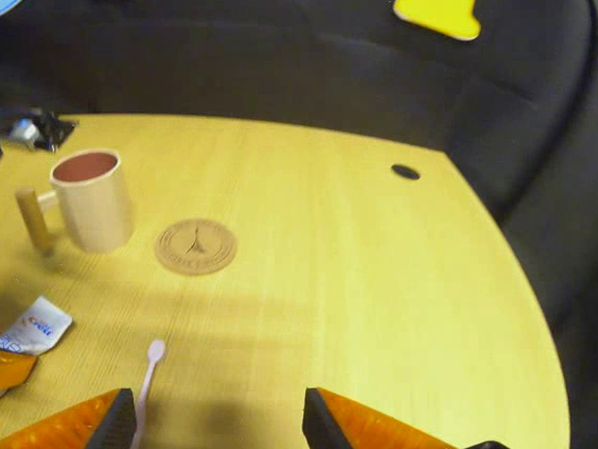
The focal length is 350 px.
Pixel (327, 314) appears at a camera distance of 30.1 centimeters.
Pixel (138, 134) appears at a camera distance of 54.0 centimeters.
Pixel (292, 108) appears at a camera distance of 61.7 centimeters.
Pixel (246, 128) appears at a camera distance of 61.0 centimeters.
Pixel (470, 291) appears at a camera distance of 35.5 centimeters.
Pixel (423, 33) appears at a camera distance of 48.8 centimeters.
